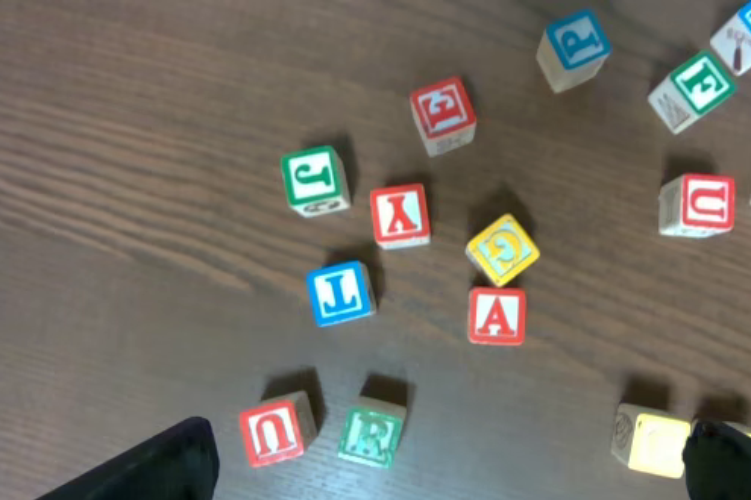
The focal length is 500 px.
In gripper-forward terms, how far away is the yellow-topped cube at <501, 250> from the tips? 7.0 inches.
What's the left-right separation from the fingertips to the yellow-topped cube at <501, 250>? 1.2 inches to the right.
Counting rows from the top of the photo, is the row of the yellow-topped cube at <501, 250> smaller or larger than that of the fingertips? Smaller.
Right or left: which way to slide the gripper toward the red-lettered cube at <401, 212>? Left.
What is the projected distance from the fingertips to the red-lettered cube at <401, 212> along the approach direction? 7.4 inches.
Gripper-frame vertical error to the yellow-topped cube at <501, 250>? 1.4 inches down.
